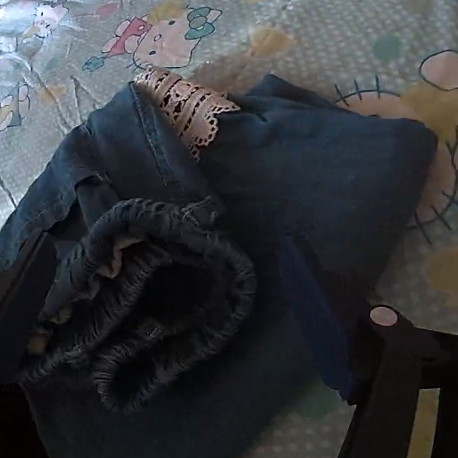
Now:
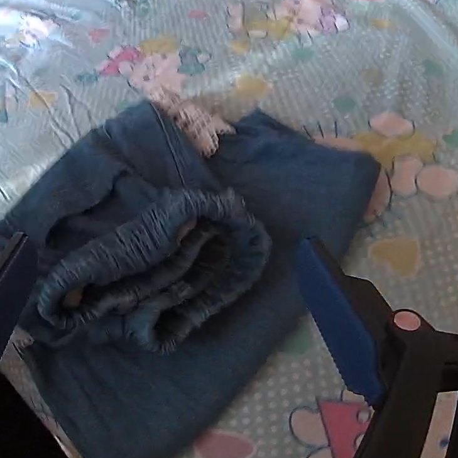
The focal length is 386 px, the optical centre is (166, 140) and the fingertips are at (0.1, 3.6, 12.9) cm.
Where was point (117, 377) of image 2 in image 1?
[104, 426]
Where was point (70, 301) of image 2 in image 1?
[33, 347]
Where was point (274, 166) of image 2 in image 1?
[288, 150]
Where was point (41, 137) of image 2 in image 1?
[49, 137]
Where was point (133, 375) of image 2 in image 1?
[120, 426]
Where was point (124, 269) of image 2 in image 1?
[78, 310]
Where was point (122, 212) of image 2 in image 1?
[80, 230]
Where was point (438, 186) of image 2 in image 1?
out of view
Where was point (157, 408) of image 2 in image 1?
out of view
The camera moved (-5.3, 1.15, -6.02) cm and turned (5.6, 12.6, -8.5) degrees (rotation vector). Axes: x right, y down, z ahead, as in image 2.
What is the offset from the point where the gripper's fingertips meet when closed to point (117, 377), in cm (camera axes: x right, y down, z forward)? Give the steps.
Same point in image 1: (104, 426)
Lens distortion: too large to triangulate
Depth by eye: about 18.7 cm
Right of the camera: about -2.8 cm
Down from the camera: about 13.4 cm
Offset = (right, down, depth) - fingertips = (-2.8, 13.4, 18.7) - (0.1, 3.6, 12.9) = (-2.9, 9.8, 5.8) cm
Between the fingers? no
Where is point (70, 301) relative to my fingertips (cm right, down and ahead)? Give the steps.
Same point in image 1: (33, 347)
Lens distortion: too large to triangulate
Depth by eye: about 18.5 cm
Right of the camera: about -5.0 cm
Down from the camera: about 8.4 cm
Offset = (right, down, depth) - fingertips = (-5.0, 8.4, 18.5) - (0.1, 3.6, 12.9) = (-5.1, 4.8, 5.6) cm
Between the fingers? no
